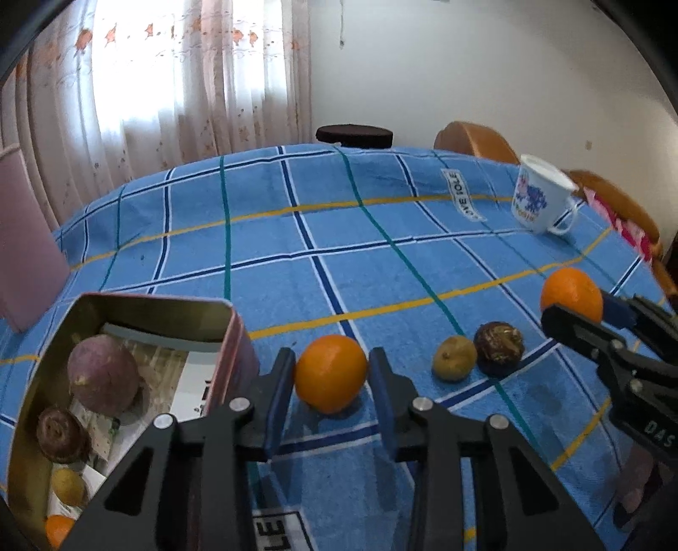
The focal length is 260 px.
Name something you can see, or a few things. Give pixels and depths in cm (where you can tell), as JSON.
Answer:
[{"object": "open tin box", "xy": [170, 303], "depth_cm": 12.8}, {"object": "small orange", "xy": [331, 375], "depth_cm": 11.0}, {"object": "purple fruit", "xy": [104, 377]}, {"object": "yellowish fruit", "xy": [454, 363], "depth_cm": 13.3}, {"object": "dark wrinkled fruit", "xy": [499, 343], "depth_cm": 13.8}]

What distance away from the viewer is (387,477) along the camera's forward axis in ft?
0.337

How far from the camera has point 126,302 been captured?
0.128 meters

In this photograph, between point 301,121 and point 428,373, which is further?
point 301,121

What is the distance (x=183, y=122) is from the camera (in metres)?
0.913

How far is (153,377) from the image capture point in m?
0.136

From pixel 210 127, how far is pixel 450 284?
4.370 ft

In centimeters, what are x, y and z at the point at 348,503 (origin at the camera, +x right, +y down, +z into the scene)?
(0.8, 10.3, 9.3)

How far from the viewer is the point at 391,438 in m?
0.071

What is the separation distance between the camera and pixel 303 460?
11.0cm

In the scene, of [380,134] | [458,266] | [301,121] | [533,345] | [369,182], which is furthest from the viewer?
[301,121]

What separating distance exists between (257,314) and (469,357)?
5.72 inches

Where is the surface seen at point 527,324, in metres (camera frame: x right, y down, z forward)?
(0.164, 0.028, 0.170)

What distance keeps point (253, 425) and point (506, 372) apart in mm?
156

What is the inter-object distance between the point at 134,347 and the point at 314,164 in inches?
10.82

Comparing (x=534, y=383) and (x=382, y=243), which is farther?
(x=382, y=243)

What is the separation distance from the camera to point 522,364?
14.5 centimetres

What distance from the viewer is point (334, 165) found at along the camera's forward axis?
0.970 ft
